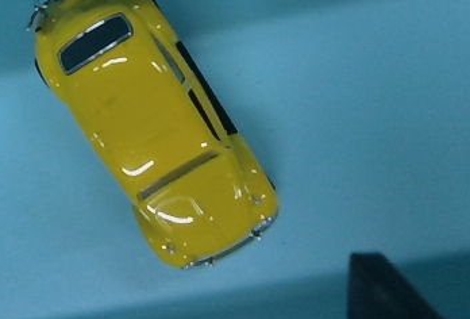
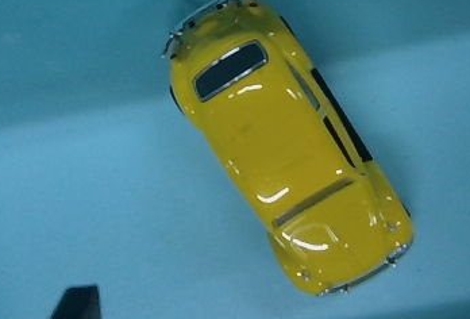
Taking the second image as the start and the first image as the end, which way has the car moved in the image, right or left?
left
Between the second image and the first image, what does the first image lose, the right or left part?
left
